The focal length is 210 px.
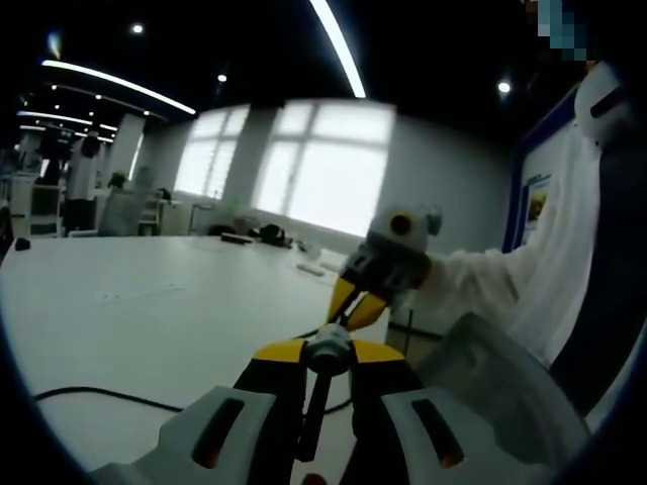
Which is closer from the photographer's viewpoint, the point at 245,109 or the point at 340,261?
the point at 340,261

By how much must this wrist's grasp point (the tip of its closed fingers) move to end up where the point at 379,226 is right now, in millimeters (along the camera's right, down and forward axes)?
(60, -80, 138)

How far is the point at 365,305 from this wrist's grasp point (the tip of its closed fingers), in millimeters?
84

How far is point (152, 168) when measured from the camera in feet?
11.29

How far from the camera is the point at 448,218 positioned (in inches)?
81.37

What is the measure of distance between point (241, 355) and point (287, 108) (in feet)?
10.01

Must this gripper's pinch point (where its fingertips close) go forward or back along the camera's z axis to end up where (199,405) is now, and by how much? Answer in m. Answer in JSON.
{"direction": "back", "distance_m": 0.071}

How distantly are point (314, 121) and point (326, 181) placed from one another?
847 mm

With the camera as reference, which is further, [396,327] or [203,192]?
[203,192]

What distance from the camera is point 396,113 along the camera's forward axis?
2123 millimetres

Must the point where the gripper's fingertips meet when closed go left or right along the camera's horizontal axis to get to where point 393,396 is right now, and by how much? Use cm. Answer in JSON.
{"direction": "right", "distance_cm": 1.9}

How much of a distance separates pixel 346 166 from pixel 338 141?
338 mm

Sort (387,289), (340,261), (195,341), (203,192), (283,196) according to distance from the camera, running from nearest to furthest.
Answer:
(387,289)
(195,341)
(340,261)
(283,196)
(203,192)

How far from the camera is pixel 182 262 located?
2.327 feet

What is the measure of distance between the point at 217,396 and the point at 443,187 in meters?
2.50

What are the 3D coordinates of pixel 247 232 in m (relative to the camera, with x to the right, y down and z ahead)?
(-0.694, -0.105, 1.772)

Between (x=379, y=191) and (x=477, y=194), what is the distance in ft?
3.83

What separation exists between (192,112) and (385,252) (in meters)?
4.31

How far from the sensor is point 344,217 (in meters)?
2.44

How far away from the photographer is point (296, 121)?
250.2 centimetres

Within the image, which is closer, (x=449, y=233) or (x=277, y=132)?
(x=449, y=233)

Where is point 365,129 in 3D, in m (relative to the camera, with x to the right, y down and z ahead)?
(0.458, -1.378, 2.273)

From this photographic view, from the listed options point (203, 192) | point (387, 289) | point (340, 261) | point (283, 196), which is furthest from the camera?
point (203, 192)

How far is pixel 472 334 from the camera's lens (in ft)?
0.77

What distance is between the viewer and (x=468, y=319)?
0.26m

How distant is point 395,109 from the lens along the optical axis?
7.003 ft

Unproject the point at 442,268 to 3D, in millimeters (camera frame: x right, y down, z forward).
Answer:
(176, 36, 293)
